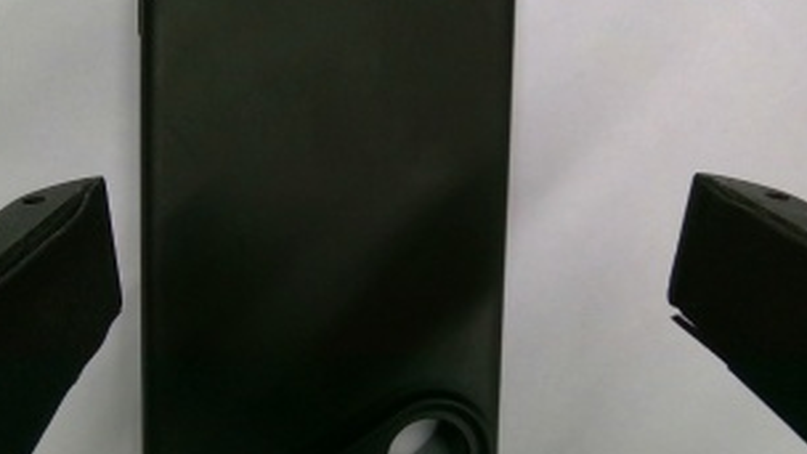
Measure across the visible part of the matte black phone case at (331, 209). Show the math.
Real size ≈ 7.7 cm
Endpoints: (144, 209), (505, 209)
Size in the image = 505 - 144 = 361 px
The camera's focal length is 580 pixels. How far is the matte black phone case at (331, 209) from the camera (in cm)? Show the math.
Depth = focal length * real size / size in the image = 580 * 7.7 / 361 = 12.4 cm
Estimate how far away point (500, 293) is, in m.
0.130
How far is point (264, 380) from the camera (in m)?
0.122
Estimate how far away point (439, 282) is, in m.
0.126
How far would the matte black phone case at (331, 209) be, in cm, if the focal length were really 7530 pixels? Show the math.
Depth = focal length * real size / size in the image = 7530 * 7.7 / 361 = 160.6 cm
